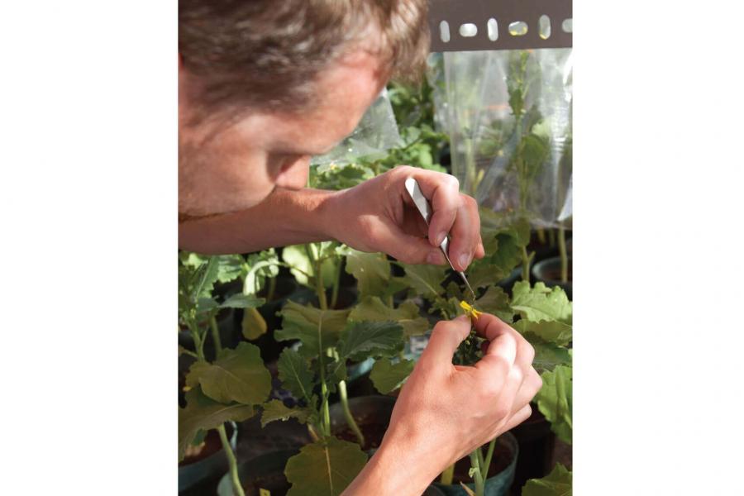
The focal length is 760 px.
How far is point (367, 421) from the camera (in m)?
1.284
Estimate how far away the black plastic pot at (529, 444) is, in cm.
128.1
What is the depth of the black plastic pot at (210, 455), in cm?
136.4
